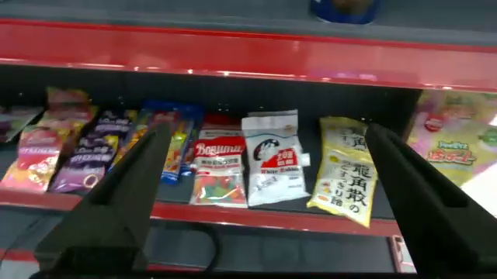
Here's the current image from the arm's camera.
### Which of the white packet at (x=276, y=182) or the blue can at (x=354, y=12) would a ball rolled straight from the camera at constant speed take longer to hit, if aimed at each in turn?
the white packet

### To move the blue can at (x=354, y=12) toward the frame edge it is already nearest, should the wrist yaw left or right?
left

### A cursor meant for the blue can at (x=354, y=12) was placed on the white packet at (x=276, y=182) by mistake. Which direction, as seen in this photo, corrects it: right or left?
right

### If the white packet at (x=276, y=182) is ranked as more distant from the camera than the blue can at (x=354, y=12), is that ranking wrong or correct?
correct

